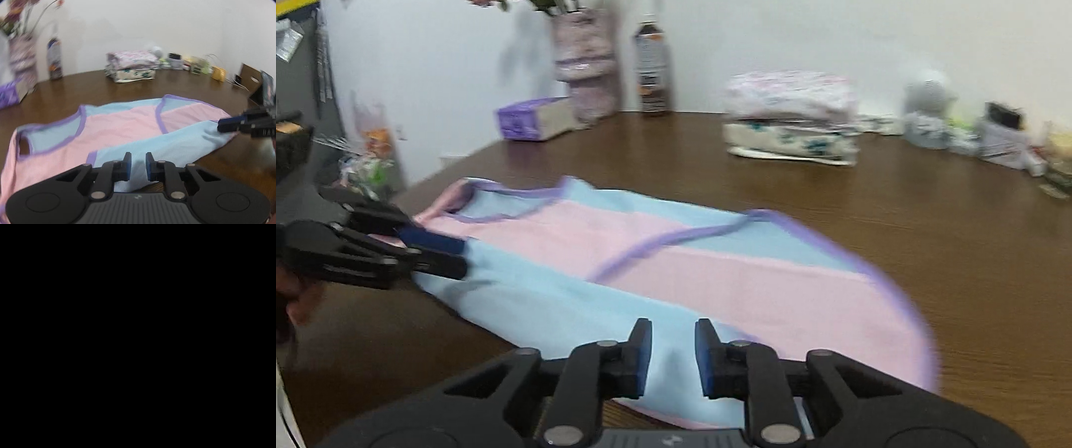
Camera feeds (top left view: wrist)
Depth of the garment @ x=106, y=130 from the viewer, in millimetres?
247 mm
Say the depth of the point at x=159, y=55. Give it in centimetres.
71 cm
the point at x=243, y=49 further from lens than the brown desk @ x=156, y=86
yes
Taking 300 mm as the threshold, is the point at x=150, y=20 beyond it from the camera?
yes
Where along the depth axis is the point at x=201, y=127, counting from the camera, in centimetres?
26 cm
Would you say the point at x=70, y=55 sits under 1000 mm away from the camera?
yes
